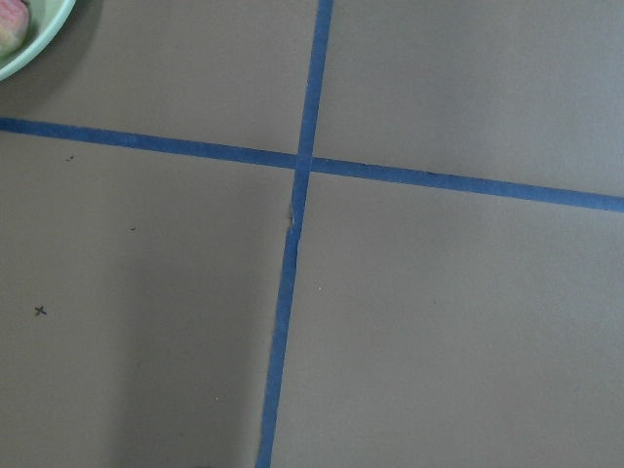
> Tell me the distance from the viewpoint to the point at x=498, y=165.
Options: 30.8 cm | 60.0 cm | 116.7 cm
30.8 cm
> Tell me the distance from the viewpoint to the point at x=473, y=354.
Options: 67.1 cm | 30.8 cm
30.8 cm
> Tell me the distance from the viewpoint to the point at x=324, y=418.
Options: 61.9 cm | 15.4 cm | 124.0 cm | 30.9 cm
30.9 cm
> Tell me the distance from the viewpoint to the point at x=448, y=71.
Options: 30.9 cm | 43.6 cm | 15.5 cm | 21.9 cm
30.9 cm
